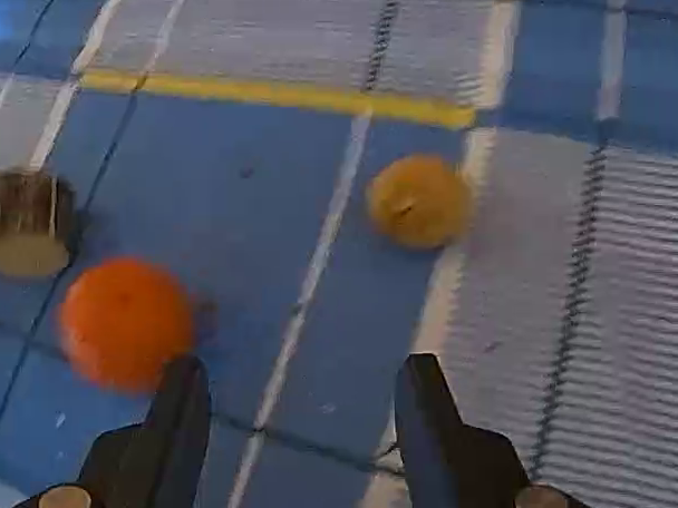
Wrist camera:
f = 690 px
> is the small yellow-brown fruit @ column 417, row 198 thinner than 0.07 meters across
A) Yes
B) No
A) Yes
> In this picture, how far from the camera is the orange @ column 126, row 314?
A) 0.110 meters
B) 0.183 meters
B) 0.183 meters
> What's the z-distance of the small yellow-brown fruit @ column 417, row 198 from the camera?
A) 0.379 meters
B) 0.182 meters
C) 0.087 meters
B) 0.182 meters
